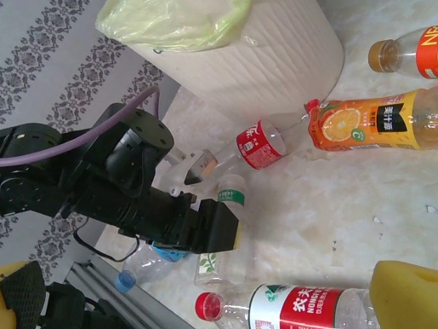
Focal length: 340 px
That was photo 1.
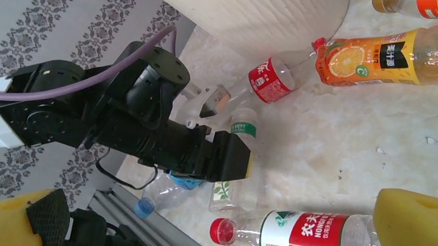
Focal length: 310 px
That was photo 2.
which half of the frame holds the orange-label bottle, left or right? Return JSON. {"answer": "right"}
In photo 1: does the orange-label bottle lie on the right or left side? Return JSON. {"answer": "right"}
